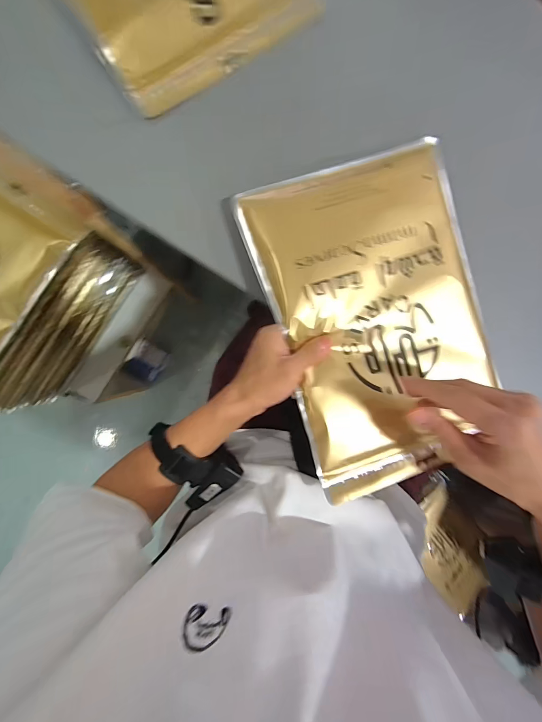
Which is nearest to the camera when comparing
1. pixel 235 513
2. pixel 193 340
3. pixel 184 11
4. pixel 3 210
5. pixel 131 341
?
pixel 235 513

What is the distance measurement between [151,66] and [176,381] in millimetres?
850

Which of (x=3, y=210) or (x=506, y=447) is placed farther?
(x=3, y=210)

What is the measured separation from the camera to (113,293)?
678 mm

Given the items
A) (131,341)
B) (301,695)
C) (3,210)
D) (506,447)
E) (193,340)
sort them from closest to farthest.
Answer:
(301,695), (506,447), (3,210), (131,341), (193,340)

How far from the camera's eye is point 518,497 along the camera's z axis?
253 mm

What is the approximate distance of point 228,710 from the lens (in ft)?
0.520

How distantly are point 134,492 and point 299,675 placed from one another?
0.221 metres

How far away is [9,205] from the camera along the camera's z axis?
49.3cm

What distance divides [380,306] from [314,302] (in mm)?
76

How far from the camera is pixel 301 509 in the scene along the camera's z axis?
0.362 metres

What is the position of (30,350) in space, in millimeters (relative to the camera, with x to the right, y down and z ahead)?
(-422, -18, 553)

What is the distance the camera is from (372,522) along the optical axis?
36.3 centimetres

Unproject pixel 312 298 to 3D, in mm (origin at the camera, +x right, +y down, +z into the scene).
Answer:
(45, -67, 338)

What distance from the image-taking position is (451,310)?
1.201ft

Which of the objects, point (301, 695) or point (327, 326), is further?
point (327, 326)

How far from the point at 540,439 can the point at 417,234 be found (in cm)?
23.4

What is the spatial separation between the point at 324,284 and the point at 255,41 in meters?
0.293

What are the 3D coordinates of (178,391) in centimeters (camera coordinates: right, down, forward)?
(-31.8, 10.5, 108.7)

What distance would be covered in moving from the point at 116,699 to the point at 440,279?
43.2cm

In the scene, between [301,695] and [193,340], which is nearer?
[301,695]

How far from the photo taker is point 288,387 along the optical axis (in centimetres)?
33.9

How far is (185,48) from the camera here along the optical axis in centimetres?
35.4
